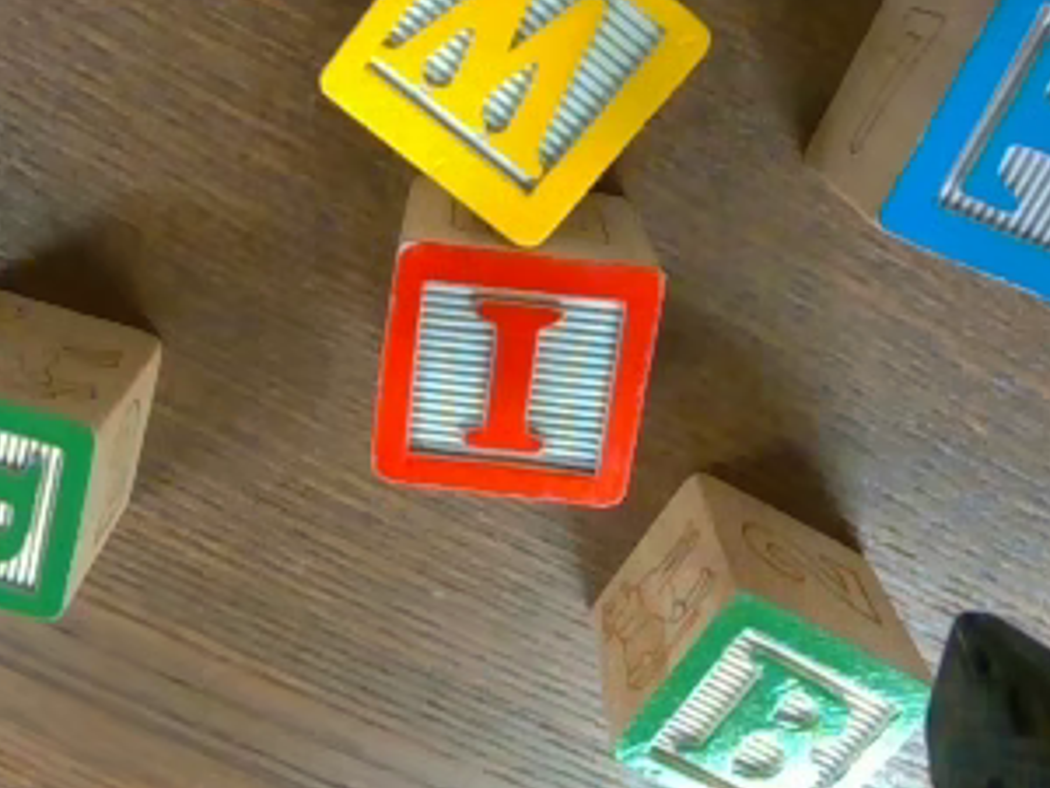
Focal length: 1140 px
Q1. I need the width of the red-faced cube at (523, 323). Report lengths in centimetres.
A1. 2.9

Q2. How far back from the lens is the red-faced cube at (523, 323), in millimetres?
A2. 127

